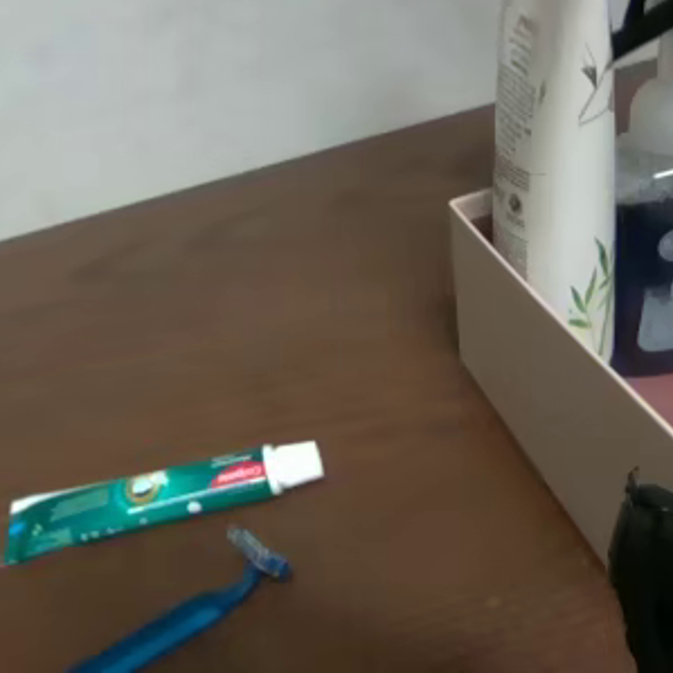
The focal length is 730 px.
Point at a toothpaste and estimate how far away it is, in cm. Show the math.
Pixel: (165, 494)
Opposite edges: (7, 533), (321, 452)
Apparent size = √((321 - 7)² + (533 - 452)²) = 324 px
Physical size ≈ 14.5 cm
Depth = focal length · physical size / apparent size = 730 · 14.5 / 324 = 32.7 cm
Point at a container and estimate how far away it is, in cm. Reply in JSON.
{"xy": [536, 392], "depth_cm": 27.7}
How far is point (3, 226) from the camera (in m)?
0.605
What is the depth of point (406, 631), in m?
0.257
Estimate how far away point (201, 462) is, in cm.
32.7
